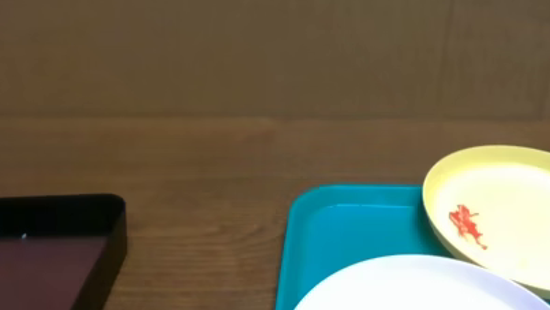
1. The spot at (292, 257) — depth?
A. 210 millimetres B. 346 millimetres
B
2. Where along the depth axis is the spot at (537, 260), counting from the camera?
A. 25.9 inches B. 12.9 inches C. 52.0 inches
B
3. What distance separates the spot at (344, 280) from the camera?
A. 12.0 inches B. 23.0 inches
A
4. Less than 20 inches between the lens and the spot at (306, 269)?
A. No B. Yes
B
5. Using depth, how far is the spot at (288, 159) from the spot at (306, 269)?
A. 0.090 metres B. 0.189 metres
B
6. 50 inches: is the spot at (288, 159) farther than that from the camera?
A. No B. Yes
A
